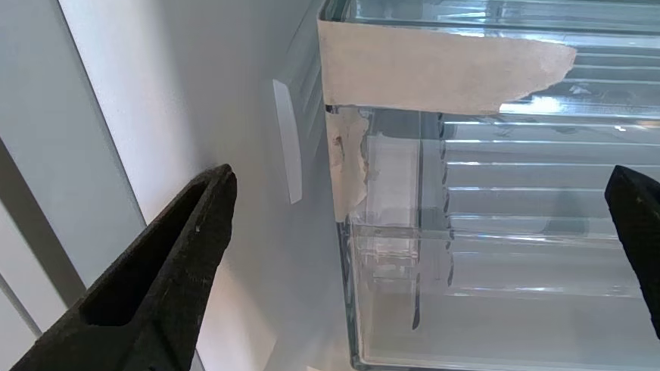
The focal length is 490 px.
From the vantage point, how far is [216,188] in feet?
0.38

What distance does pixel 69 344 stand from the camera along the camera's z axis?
0.07 m

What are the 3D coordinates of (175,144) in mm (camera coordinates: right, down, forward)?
(-36, -10, 120)

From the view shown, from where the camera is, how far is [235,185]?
13.2 cm

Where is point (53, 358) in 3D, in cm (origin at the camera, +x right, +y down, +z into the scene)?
(-3.8, 2.4, 7.2)

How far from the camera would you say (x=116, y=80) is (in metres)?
0.11

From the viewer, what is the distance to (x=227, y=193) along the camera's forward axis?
124mm

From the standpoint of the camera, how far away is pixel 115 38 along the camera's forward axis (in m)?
0.11

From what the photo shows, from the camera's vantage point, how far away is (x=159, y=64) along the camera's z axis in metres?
0.11

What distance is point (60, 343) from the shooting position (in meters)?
0.07

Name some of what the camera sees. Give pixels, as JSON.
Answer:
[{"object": "clear drawer", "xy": [578, 262]}]
